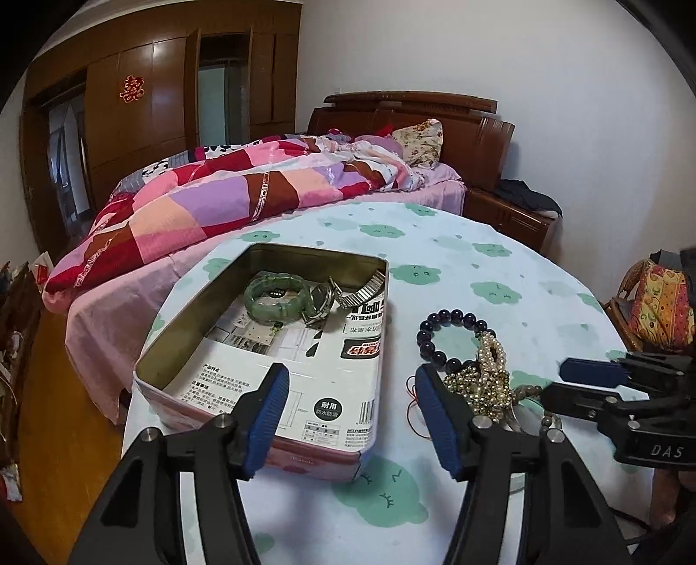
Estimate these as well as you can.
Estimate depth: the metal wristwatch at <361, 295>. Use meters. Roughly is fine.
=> 0.27m
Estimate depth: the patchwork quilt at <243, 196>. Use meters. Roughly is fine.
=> 0.76m
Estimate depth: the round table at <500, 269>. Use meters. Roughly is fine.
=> 0.34m
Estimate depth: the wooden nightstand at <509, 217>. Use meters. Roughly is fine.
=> 1.22m
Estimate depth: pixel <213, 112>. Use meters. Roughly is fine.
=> 2.68m
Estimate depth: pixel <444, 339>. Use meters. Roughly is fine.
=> 0.24m
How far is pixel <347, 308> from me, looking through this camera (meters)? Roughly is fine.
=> 0.26m
